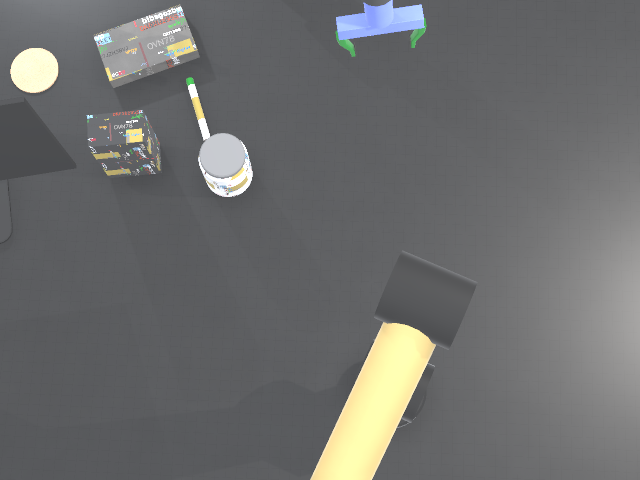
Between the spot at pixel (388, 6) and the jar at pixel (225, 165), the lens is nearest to the spot at pixel (388, 6).
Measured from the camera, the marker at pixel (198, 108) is 7 ft away.
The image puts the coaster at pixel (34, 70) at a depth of 7 ft.
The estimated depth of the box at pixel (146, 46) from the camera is 7 ft.
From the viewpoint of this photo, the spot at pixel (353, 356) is 6 ft away.
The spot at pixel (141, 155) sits 6 ft from the camera.
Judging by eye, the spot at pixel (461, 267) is 6 ft from the camera.
